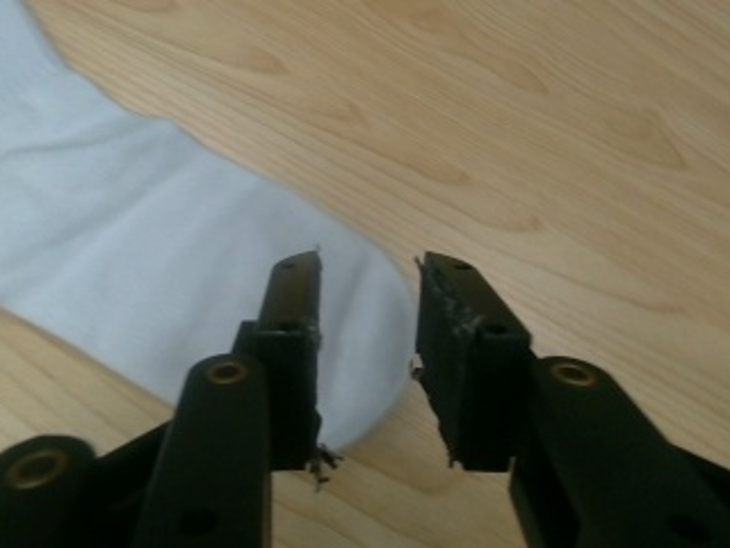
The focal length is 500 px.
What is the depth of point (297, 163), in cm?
18.6
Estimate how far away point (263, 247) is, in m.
0.18
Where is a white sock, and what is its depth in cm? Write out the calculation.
Position in the image: (44, 197)
Endpoints: (53, 331), (160, 119)
Span in the image = sqrt((160 - 53)^2 + (331 - 119)^2) = 237 px
Real span ≈ 8.3 cm
Distance from the camera = focal length * real span / span in the image = 500 * 8.3 / 237 = 17.5 cm
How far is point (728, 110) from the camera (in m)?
0.22
